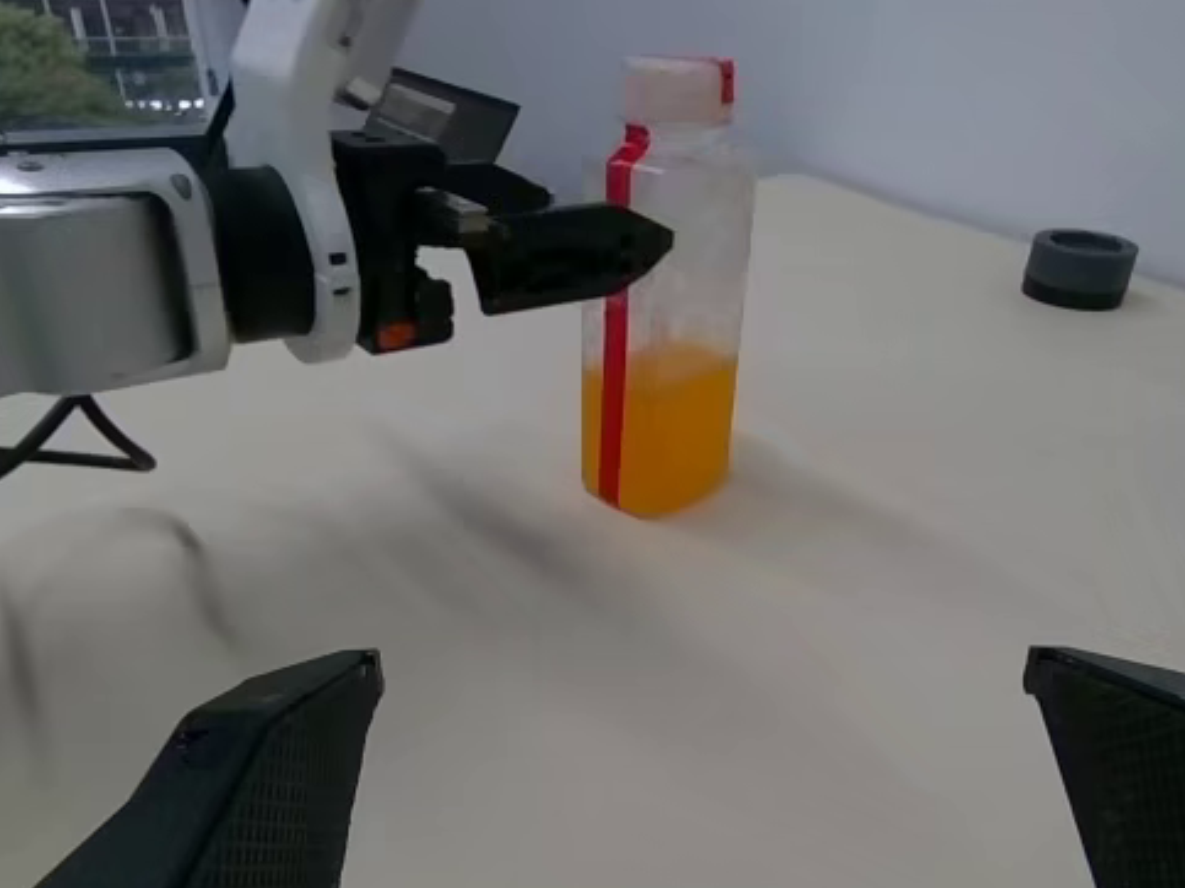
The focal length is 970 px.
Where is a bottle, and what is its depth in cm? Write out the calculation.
Position in the image: (656, 290)
Opposite edges: (643, 517), (688, 60)
Apparent size = sqrt((688 - 643)**2 + (517 - 60)**2) = 459 px
Real size ~ 16.5 cm
Depth = focal length * real size / apparent size = 970 * 16.5 / 459 = 34.9 cm
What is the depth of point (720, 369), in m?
0.376
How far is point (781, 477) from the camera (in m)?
0.428
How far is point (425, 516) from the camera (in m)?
0.394
